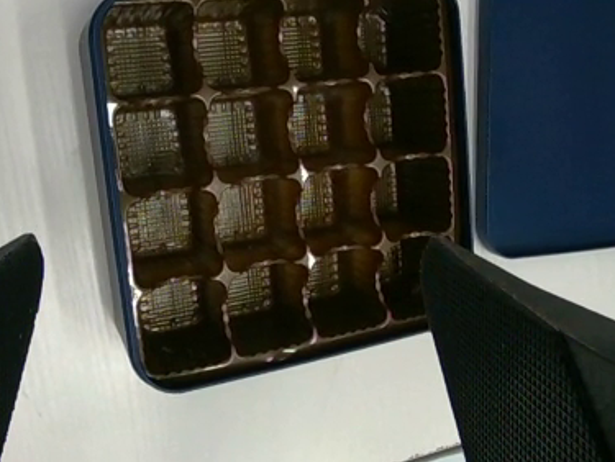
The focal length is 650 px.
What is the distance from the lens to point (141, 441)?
0.352m

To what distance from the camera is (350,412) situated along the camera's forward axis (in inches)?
15.89

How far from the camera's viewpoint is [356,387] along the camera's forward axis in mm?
403

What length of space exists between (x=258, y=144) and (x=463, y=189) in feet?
0.362

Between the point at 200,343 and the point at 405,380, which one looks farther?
the point at 405,380

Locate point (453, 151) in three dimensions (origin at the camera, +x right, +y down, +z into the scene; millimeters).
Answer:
(75, -42, 341)

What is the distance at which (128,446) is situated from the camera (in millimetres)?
349

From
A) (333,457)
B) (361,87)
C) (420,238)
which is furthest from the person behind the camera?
(333,457)

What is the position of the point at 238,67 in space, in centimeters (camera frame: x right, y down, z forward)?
(-3.6, -8.4, 32.5)

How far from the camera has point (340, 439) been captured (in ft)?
1.325

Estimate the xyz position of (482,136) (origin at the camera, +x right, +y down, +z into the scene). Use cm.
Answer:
(10.8, -5.9, 40.7)

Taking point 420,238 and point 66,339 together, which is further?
point 420,238

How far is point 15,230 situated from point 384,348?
0.226m

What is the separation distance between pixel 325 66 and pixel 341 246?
94 millimetres

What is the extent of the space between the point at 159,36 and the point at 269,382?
0.665 ft

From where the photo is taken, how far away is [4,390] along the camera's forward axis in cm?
12.4

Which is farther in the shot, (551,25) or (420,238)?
(551,25)

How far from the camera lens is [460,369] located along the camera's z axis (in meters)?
0.133

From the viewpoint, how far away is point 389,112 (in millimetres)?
369

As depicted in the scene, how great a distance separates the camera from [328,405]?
397mm

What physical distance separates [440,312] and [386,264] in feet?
0.720

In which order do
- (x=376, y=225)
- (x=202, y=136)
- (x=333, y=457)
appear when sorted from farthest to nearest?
(x=333, y=457) → (x=376, y=225) → (x=202, y=136)

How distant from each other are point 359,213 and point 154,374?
0.132 metres
